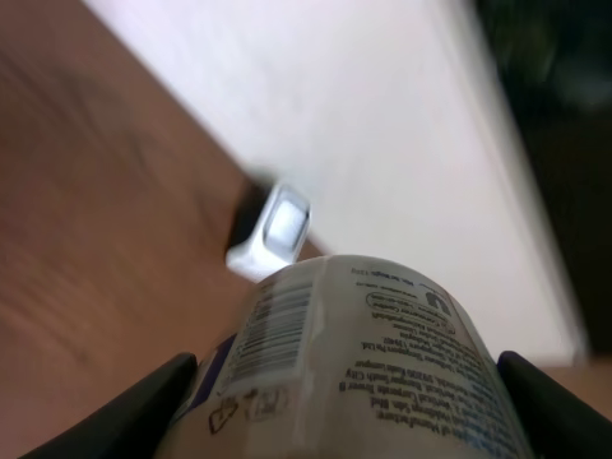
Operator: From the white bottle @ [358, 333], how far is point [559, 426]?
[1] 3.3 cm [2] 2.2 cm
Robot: 1
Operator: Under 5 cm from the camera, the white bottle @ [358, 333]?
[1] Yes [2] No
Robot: 2
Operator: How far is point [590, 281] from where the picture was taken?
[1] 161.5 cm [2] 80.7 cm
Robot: 2
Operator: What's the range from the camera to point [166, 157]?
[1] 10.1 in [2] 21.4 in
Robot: 2
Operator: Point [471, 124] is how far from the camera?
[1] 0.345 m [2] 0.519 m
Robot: 2
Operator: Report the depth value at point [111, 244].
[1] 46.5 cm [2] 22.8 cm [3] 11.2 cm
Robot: 1
